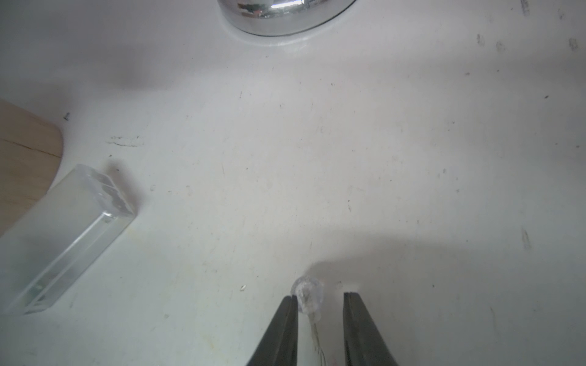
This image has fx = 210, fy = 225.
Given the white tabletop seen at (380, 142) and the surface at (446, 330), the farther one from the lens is the white tabletop seen at (380, 142).
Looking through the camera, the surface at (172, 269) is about 13.0 cm away.
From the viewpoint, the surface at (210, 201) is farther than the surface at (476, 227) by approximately 3.0 cm.
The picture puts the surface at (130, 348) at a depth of 11.9 cm.
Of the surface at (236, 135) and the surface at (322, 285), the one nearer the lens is the surface at (322, 285).
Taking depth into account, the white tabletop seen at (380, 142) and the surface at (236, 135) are 10.6 cm apart.
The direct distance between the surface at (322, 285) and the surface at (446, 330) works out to 6.1 cm.
